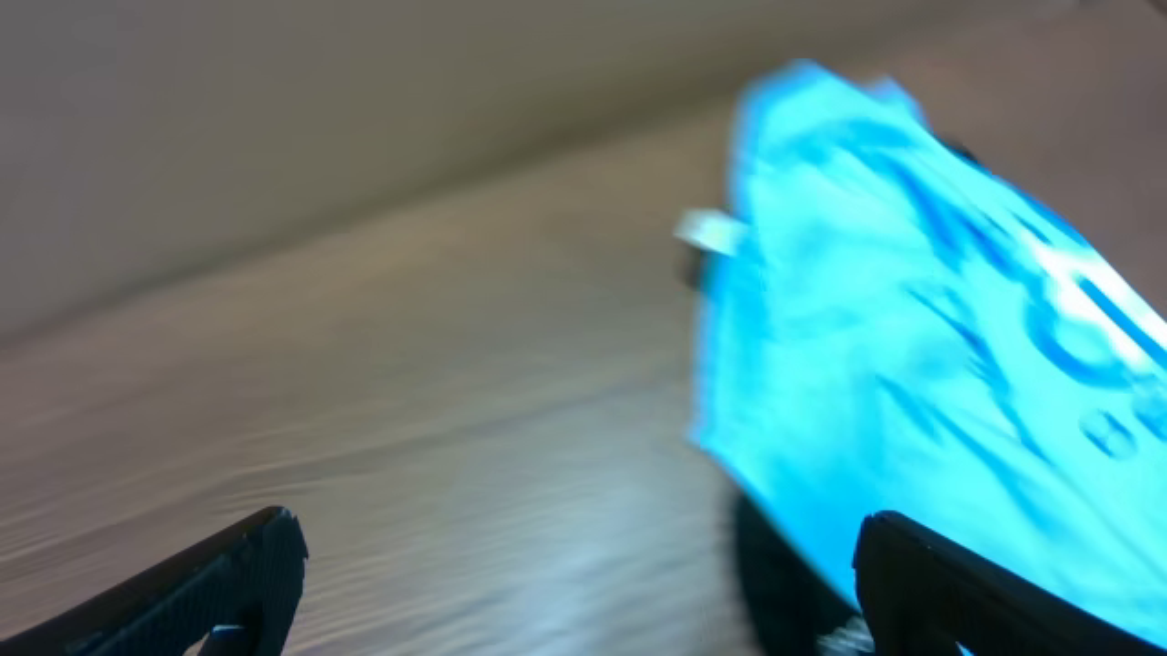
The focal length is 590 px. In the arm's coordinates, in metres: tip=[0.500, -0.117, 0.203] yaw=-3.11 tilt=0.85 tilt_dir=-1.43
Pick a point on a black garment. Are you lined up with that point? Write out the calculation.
Black garment: at (795, 607)
Going straight down, the gripper lands at: (633, 572)
Error right in the picture ≈ 0.071 m
Error up in the picture ≈ -0.015 m
Picture right, in the arm's axes = (cos(yaw), sin(yaw)) = (cos(-3.11), sin(-3.11)) = (-1.000, -0.032)
Picture up, in the arm's axes = (-sin(yaw), cos(yaw)) = (0.032, -1.000)
Move = error right × picture right + error up × picture up = 0.071 × (-1.000, -0.032) + (-0.015) × (0.032, -1.000) = (-0.071, 0.013) m
Target = tip + move = (0.500, -0.117) + (-0.071, 0.013) = (0.429, -0.104) m
Distance to move = √((-0.071)² + 0.013²) = 0.072 m
Lined up (within 0.02 m)? 0.072 ≥ 0.02, so no
